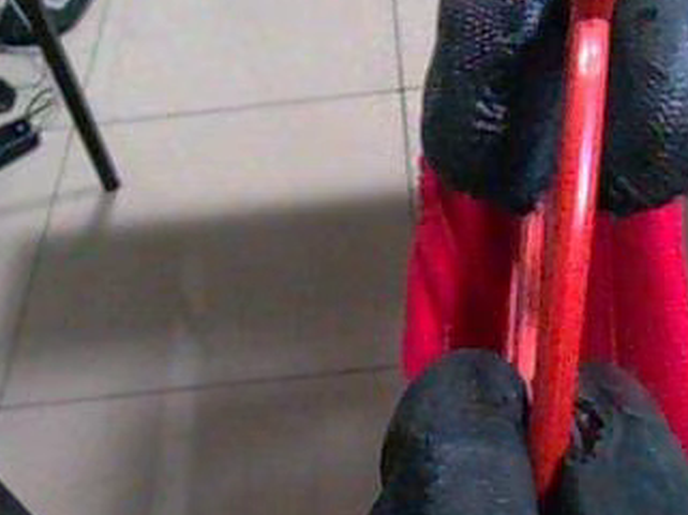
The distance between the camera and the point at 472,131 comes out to 8.3 cm.
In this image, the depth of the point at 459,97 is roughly 8.1 cm.
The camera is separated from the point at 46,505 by 99.7 cm.
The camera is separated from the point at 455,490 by 6.3 cm.
